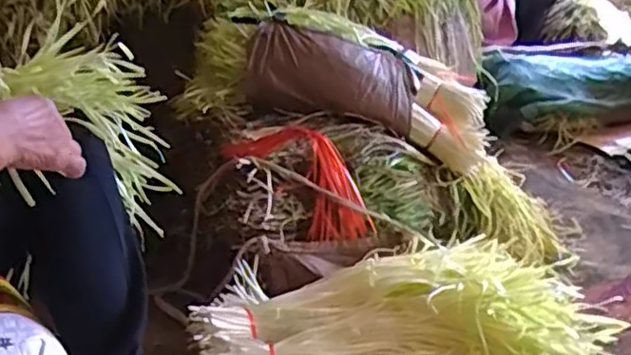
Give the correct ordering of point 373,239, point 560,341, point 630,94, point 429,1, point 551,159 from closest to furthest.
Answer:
point 560,341, point 373,239, point 429,1, point 551,159, point 630,94

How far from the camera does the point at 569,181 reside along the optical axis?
1.866 meters

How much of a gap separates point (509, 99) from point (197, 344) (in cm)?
143.9

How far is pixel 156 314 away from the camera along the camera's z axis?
1.344 metres

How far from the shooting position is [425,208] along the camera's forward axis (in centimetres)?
131.8

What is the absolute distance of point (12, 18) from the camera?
4.747ft

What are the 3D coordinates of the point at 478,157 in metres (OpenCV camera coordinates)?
(0.326, -0.041, 1.397)

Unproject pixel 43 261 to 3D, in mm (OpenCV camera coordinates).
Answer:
(-361, 111, 899)

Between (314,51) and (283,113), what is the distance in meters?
0.137

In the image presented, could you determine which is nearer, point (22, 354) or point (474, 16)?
point (22, 354)

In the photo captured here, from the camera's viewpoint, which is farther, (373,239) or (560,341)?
(373,239)

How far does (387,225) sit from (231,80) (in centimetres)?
42.7

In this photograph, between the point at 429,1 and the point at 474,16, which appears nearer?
the point at 429,1

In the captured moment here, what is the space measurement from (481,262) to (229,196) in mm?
448

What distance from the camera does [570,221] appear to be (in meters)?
1.562

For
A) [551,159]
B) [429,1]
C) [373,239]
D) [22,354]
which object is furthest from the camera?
[551,159]

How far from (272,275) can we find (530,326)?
1.523ft

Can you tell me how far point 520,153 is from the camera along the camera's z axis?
206.0cm

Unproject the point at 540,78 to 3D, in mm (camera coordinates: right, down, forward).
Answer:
(707, -312, 2212)

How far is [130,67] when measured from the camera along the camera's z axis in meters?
0.947

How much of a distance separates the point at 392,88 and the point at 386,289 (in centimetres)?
45.9

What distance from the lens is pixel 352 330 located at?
3.452 feet

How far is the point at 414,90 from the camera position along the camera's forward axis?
140.8cm
